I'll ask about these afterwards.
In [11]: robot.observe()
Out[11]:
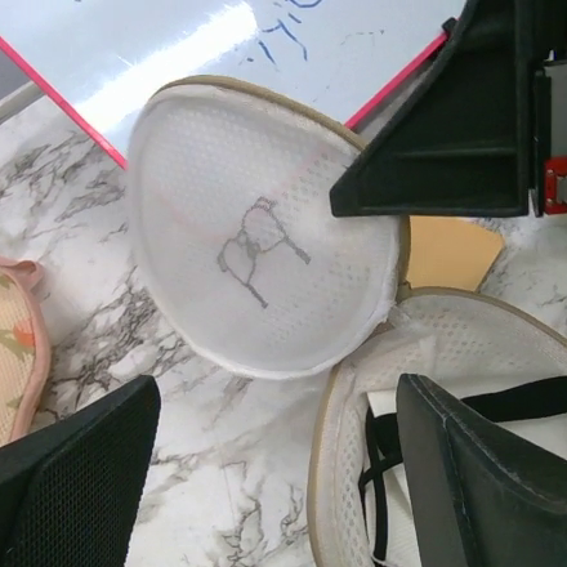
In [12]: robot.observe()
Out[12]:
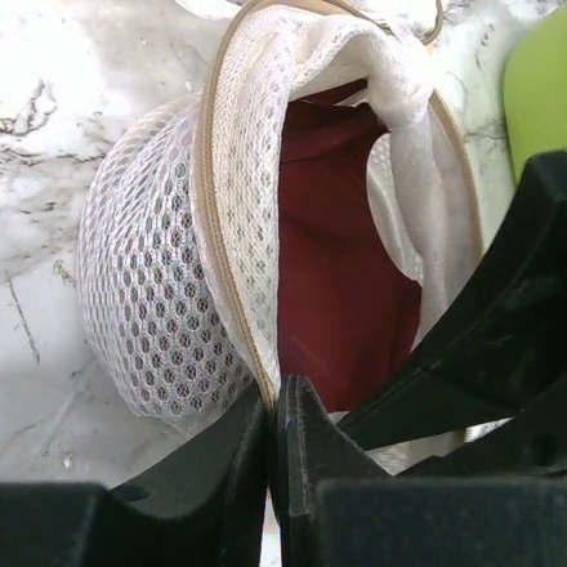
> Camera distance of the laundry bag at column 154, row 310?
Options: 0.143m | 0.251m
0.143m
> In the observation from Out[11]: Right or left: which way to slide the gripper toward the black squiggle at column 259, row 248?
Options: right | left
left
